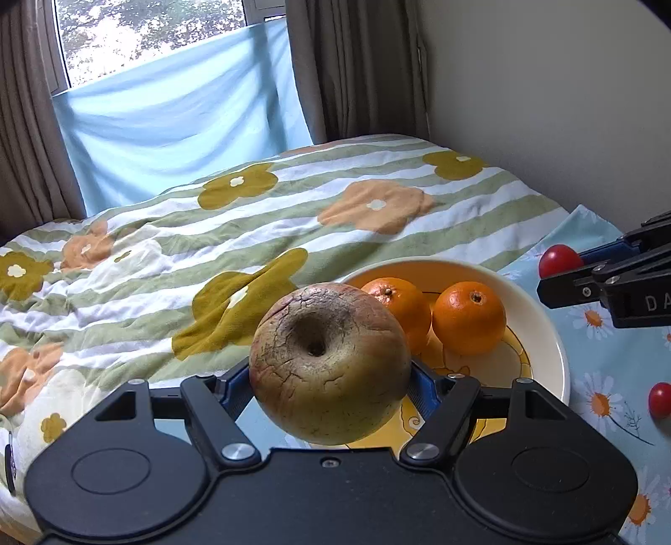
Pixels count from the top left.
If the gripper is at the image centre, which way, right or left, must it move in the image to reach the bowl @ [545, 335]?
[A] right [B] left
A
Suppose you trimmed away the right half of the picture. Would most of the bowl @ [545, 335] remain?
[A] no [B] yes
A
